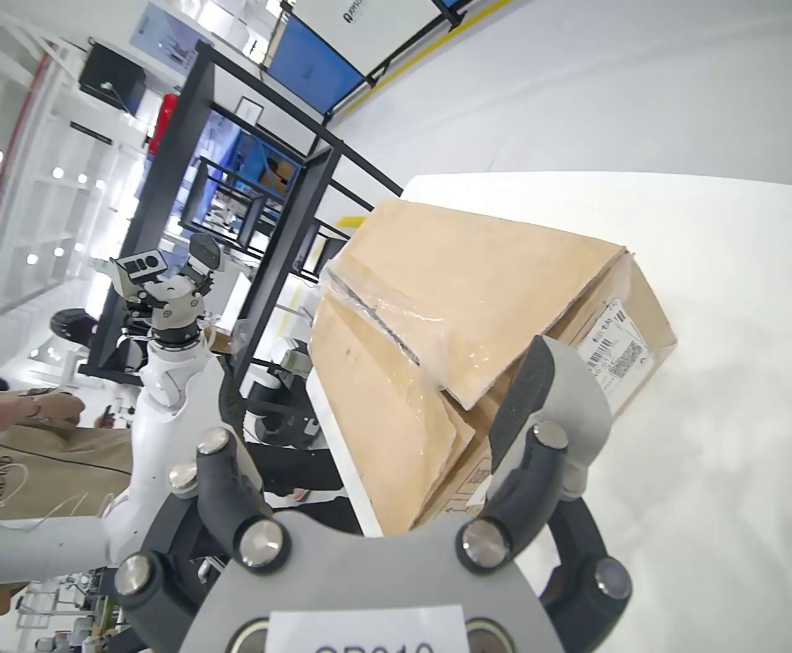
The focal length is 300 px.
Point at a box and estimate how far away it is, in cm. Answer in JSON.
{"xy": [433, 307], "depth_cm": 25.0}
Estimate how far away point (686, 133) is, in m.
0.772
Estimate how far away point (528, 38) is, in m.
1.471
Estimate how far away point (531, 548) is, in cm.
28.2
